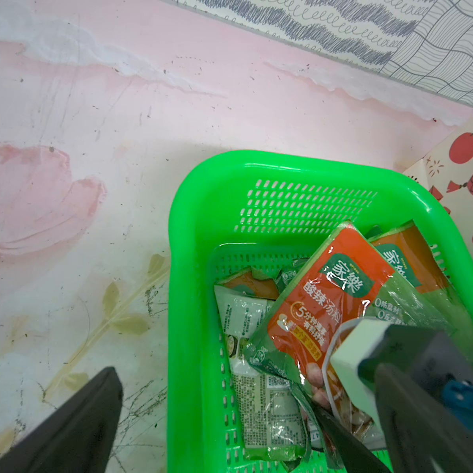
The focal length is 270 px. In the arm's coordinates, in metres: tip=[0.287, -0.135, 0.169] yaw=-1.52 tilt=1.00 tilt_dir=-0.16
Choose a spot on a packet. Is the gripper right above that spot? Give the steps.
Packet: pixel (270, 412)
Where the gripper would land: (192, 381)
Gap right in the image ≈ 0.059 m
Gap up in the image ≈ -0.020 m
Image right, in the arm's axes = (cos(yaw), sin(yaw)) = (cos(-1.52), sin(-1.52)) = (0.051, -0.999)
Image up, in the arm's axes = (-sin(yaw), cos(yaw)) = (0.999, 0.051)
Move = gap right · image right + gap up · image up = 0.059 · (0.051, -0.999) + (-0.020) · (0.999, 0.051) = (-0.017, -0.060) m
New position = tip + move = (0.287, -0.135) + (-0.017, -0.060) = (0.270, -0.195) m
Distance to move = √((-0.017)² + (-0.060)²) = 0.062 m
Lined up (within 0.02 m)? 0.062 ≥ 0.02, so no
